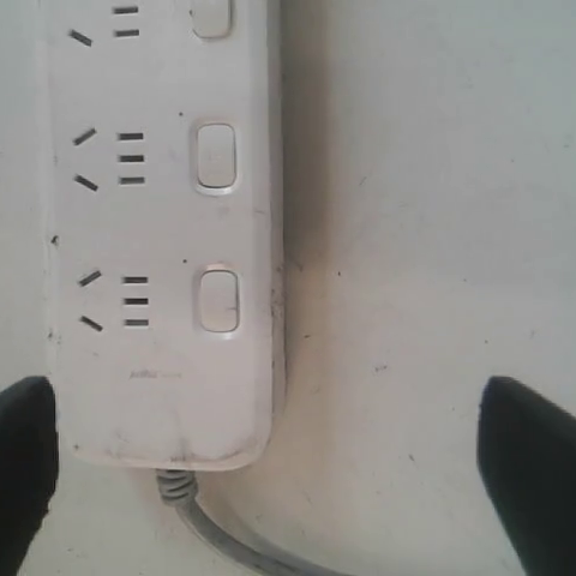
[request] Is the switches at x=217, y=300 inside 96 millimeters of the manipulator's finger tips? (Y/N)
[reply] Y.
